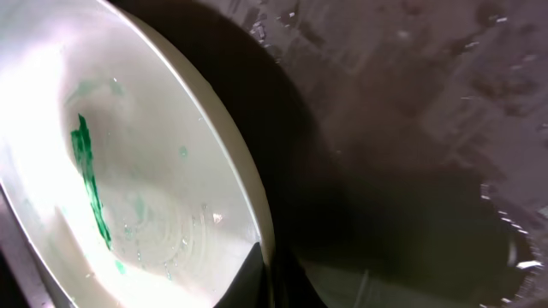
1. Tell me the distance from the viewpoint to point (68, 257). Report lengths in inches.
That's 6.9 in.
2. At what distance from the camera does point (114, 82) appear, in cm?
About 11.7 cm from the camera.
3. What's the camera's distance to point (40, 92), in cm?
It's 14.9 cm away.
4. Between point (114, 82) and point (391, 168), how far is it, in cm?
Around 11.3 cm, point to point.
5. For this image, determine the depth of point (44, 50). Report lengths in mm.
About 135 mm from the camera.
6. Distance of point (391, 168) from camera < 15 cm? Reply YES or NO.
YES
